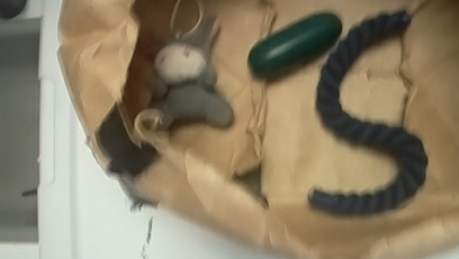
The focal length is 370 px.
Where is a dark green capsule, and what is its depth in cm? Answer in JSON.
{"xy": [304, 41], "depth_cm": 24.3}
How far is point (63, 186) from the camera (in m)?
0.270
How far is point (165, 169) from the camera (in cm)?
15.0
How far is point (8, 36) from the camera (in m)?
0.297
